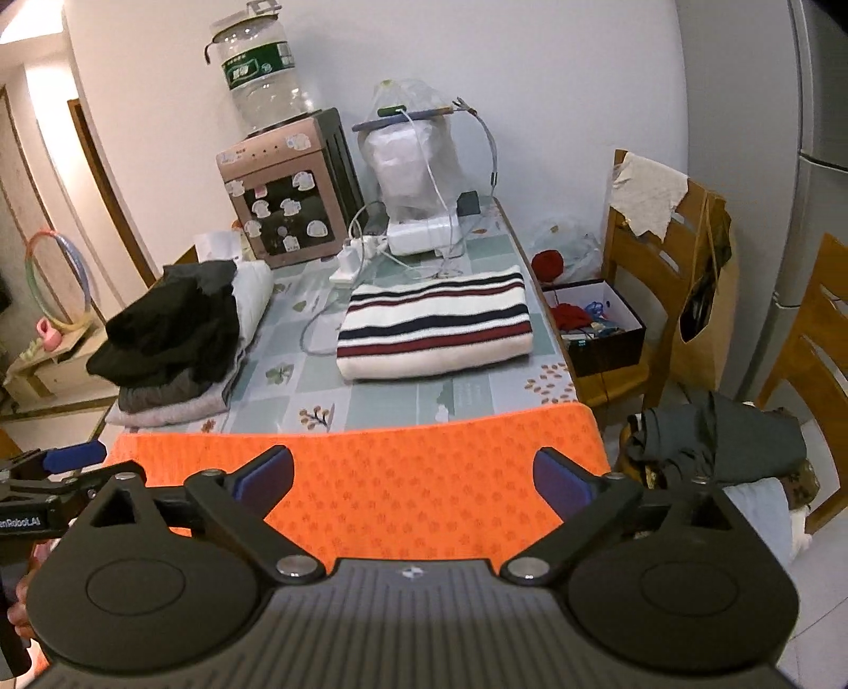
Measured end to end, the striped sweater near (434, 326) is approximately 10.7in.
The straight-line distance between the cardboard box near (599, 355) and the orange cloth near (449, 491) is 25.2in.
